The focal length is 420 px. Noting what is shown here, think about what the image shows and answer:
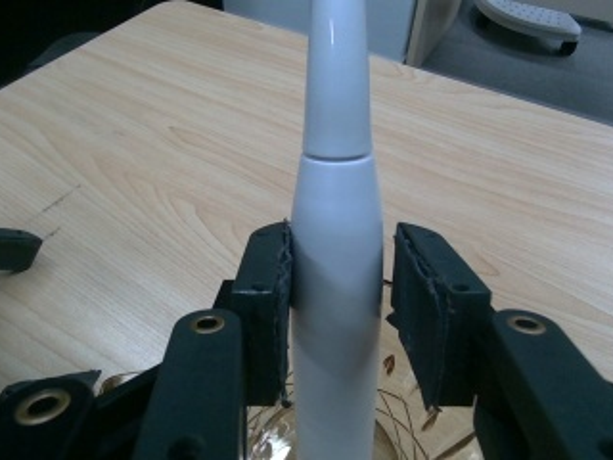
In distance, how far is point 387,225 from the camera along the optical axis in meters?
0.265

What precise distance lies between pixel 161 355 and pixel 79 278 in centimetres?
7.3

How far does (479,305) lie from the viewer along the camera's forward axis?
7.2 cm

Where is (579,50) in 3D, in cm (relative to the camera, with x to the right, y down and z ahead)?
(103.7, -68.1, 156.5)

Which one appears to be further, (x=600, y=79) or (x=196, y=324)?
(x=600, y=79)

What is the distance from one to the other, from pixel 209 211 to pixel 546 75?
1.591m

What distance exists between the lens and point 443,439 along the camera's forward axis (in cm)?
18.6

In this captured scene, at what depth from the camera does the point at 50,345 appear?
21.8 centimetres

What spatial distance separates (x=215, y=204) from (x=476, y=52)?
5.233 ft

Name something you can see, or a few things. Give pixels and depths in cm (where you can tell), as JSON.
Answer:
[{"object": "clear cup", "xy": [272, 437]}, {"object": "white toothbrush", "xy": [338, 238], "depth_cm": 8.8}]

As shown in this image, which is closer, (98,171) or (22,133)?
(98,171)

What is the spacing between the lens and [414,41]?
1338mm

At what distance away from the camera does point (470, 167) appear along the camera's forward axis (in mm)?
299

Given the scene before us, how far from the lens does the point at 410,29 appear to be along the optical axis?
1308mm

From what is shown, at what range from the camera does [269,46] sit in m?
0.404

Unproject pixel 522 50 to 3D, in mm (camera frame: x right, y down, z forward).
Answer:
(815, -678, 1562)

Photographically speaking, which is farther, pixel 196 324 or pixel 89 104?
pixel 89 104

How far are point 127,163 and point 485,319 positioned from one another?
0.286 metres
